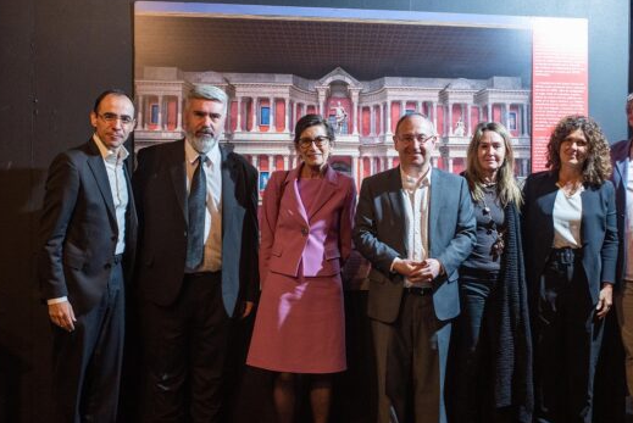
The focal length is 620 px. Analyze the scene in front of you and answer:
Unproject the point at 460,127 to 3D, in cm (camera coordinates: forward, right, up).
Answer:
(392, 92, 54)

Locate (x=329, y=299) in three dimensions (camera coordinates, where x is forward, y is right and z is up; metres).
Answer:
(3.35, 0.07, -0.47)

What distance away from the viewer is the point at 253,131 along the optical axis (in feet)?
12.6

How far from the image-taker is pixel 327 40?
12.7 ft

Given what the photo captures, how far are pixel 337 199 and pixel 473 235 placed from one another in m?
0.77

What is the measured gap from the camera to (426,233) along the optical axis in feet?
10.8

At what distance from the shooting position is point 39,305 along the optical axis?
3.77 metres

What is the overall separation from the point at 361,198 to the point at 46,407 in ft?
7.37

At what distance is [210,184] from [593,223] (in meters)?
2.12

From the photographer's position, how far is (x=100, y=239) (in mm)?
3247

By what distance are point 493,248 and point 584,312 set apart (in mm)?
632

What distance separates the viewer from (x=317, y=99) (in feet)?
12.8

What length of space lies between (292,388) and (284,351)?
0.24 metres

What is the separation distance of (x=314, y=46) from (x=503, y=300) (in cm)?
190

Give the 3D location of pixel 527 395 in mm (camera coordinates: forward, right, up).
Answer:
(3413, 1185, -1034)

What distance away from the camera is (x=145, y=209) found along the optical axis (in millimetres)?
3486

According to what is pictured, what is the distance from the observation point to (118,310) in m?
3.37

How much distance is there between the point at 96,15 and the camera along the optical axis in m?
3.82
